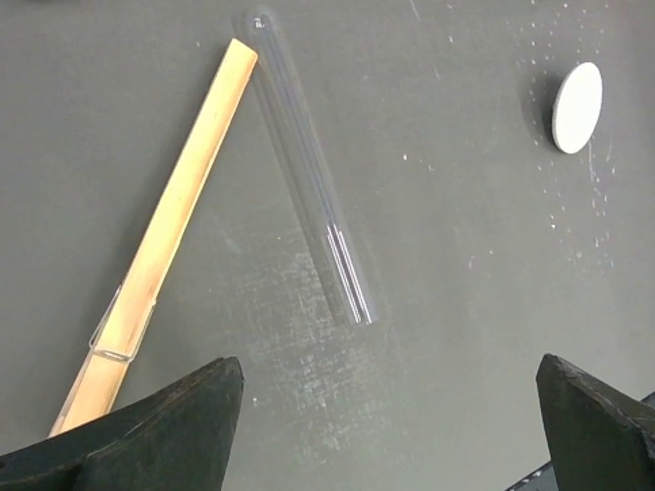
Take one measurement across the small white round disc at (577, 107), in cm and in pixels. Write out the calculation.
True size ≈ 5.3 cm
Edge pixels: (565, 151), (590, 62)
Size in pixels = √((590 − 565)² + (151 − 62)²) = 92 px
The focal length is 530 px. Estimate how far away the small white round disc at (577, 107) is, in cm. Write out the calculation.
Distance from the camera = focal length × true size ÷ size in pixels = 530 × 5.3 ÷ 92 = 30.5 cm
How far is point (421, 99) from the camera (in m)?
0.281
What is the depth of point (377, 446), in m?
0.258
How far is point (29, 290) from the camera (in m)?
0.188
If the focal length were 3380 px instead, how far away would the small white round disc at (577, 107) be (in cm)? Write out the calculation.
Distance from the camera = focal length × true size ÷ size in pixels = 3380 × 5.3 ÷ 92 = 194.7 cm
